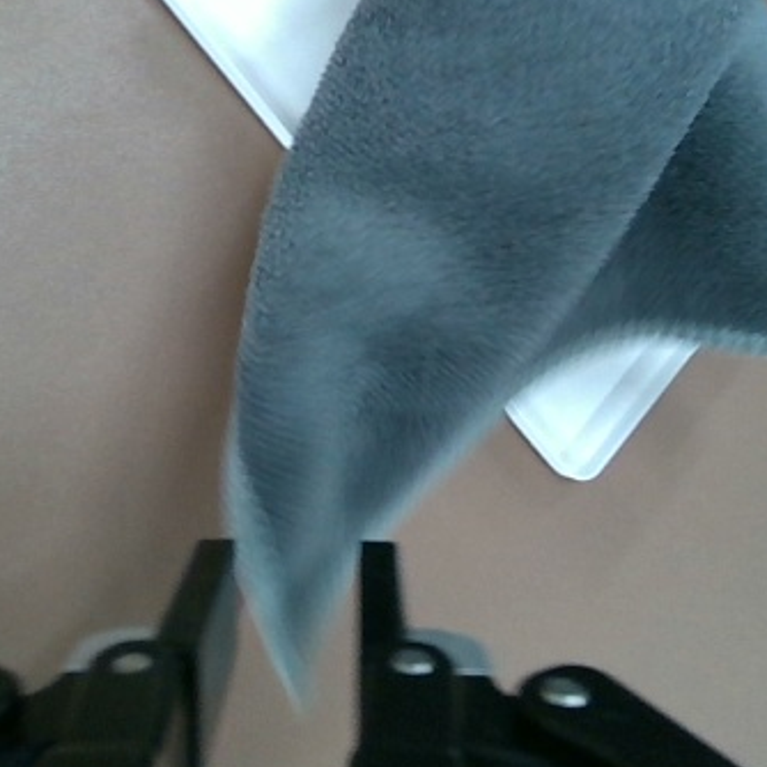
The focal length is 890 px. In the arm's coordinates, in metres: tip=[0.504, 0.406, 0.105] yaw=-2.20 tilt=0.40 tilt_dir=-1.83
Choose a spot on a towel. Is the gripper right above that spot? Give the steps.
Towel: pixel (568, 143)
Spot straight below the gripper: (252, 547)
Gap right in the picture ~ 0.053 m
Gap up in the picture ~ 0.083 m
Picture right, in the arm's axes = (cos(yaw), sin(yaw)) = (cos(-2.20), sin(-2.20)) = (-0.589, -0.808)
Picture up, in the arm's axes = (-sin(yaw), cos(yaw)) = (0.808, -0.589)
Move = gap right * picture right + gap up * picture up = 0.053 * (-0.589, -0.808) + 0.083 * (0.808, -0.589) = (0.036, -0.092) m
Goal = tip + move = (0.504, 0.406) + (0.036, -0.092) = (0.540, 0.314) m
Length of the move = sqrt(0.036**2 + (-0.092)**2) = 0.099 m
Lined up (within 0.02 m)? 0.099 >= 0.02, so no
